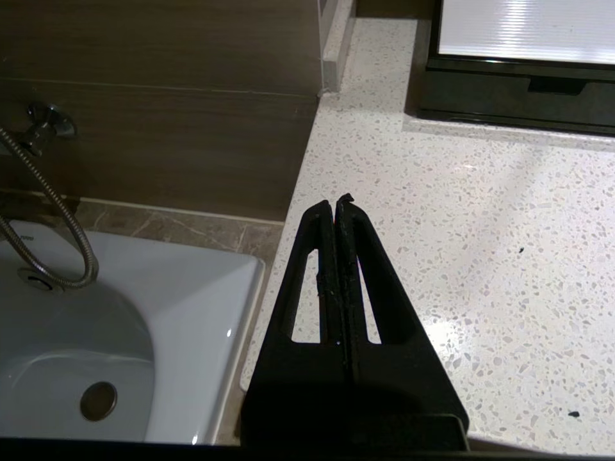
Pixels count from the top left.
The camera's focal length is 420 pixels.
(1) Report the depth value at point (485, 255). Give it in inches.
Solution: 12.8 inches
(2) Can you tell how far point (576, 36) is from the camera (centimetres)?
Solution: 37.0 centimetres
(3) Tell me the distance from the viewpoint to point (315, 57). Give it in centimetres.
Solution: 41.3 centimetres
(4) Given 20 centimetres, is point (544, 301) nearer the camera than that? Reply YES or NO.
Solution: NO
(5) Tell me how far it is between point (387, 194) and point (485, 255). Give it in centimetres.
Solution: 9.5 centimetres
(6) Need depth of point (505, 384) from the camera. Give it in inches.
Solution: 10.6 inches
